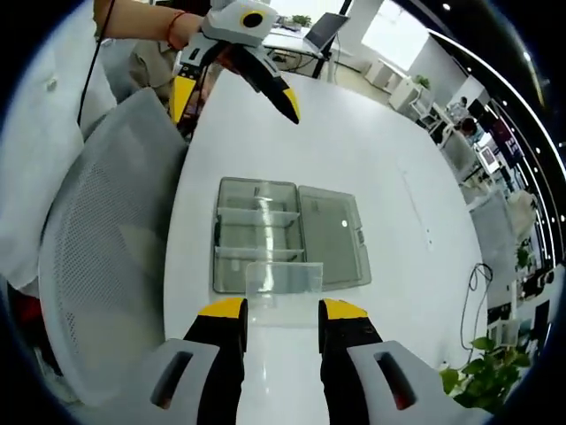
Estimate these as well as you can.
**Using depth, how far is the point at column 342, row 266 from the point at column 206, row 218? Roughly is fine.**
22 centimetres

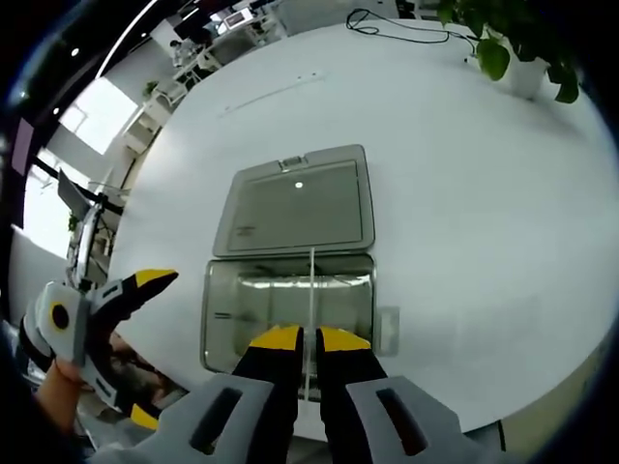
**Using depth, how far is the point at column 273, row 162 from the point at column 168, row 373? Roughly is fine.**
37 centimetres

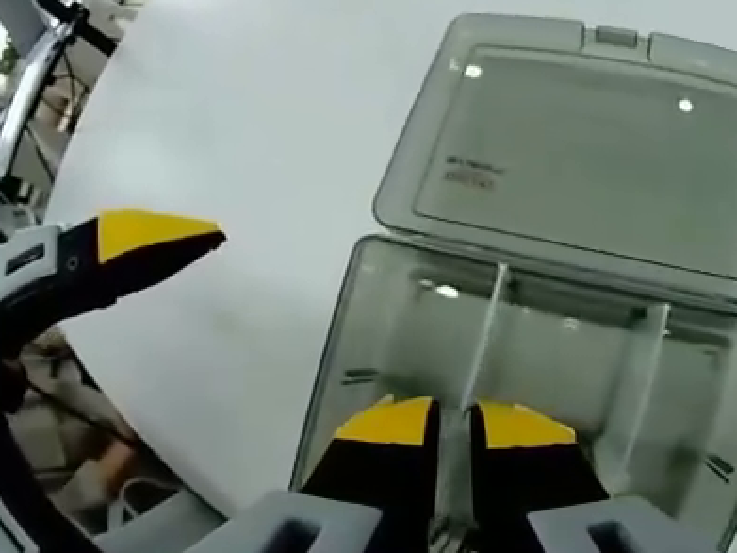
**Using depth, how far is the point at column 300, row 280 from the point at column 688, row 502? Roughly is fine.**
22 centimetres

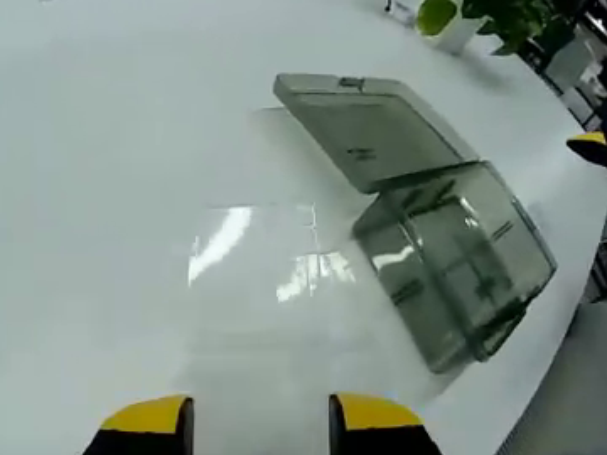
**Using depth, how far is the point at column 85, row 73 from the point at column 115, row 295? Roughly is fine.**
19 centimetres

